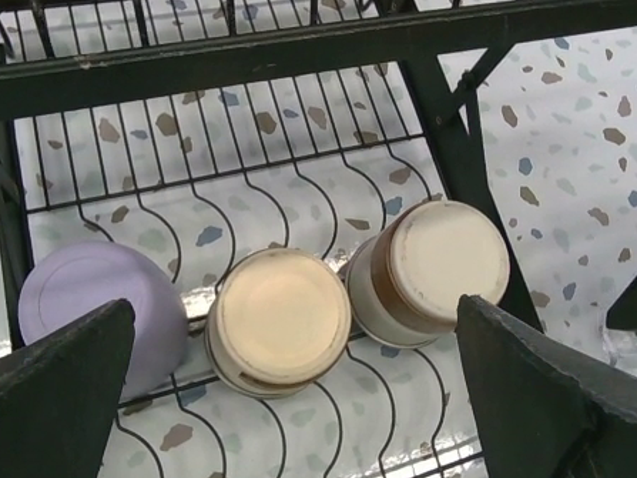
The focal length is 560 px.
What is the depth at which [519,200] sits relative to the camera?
0.43 meters

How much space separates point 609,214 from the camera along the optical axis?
17.53 inches

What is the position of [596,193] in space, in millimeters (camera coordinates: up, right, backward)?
(37, 228, -449)

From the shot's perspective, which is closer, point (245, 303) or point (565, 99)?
point (245, 303)

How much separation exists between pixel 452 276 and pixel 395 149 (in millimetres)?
169

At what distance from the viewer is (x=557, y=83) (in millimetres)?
475

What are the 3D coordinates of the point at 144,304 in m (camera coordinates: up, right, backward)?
(-0.027, -0.072, -0.233)

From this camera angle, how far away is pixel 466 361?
0.14 meters

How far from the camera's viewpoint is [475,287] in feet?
0.93

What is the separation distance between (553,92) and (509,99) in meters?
0.04

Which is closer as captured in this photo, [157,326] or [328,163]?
[157,326]

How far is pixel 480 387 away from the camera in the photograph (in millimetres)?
129

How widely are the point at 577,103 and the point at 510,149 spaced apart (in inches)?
3.39

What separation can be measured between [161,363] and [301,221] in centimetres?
15.1

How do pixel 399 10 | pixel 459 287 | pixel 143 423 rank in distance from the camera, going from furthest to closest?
pixel 399 10 → pixel 143 423 → pixel 459 287

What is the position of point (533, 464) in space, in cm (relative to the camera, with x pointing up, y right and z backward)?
(-4.0, 3.8, -9.9)

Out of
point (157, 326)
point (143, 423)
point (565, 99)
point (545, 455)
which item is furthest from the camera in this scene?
point (565, 99)

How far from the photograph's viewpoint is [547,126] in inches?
18.10

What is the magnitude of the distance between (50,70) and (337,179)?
0.29 metres

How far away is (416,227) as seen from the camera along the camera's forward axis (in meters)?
0.29

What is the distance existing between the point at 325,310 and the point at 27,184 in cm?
23.0

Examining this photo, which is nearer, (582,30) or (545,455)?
(545,455)

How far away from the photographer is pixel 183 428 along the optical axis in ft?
1.12
